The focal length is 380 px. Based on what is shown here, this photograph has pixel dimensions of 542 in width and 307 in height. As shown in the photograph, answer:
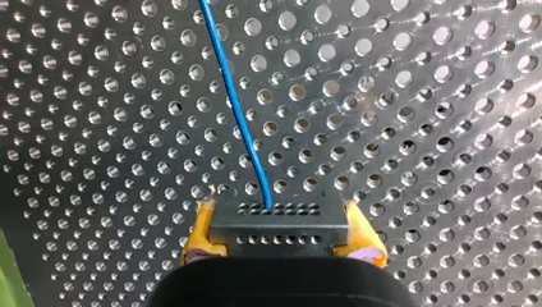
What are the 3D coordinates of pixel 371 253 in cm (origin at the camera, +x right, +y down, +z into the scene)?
(2.9, 2.6, 11.4)

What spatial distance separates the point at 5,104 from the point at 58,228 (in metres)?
0.10

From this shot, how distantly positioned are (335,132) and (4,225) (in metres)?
0.28

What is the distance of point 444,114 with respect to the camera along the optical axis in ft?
0.71

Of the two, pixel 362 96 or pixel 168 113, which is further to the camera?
pixel 168 113

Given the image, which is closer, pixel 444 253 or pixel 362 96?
pixel 362 96

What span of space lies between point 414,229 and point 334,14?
141mm

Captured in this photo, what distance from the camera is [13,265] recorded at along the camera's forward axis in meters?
0.34

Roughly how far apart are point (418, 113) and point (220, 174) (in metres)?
0.13

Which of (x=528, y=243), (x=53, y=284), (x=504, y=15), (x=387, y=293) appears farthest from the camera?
(x=53, y=284)

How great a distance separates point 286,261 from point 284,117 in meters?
0.16

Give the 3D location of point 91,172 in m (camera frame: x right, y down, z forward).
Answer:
(-0.133, 0.006, 0.284)

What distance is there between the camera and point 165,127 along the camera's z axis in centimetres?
25.6

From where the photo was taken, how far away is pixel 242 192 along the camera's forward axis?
0.26 meters

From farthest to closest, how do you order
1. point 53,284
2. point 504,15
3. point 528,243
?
point 53,284
point 528,243
point 504,15

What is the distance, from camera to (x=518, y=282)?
0.25m

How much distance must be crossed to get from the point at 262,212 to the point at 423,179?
14.7 cm

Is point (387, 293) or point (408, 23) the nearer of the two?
point (387, 293)

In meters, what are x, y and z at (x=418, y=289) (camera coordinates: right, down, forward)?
(0.099, 0.085, 0.263)

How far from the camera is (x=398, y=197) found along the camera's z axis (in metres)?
0.24

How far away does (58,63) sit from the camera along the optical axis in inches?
9.96

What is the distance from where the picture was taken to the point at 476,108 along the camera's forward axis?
0.21m

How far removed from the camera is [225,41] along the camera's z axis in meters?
0.23
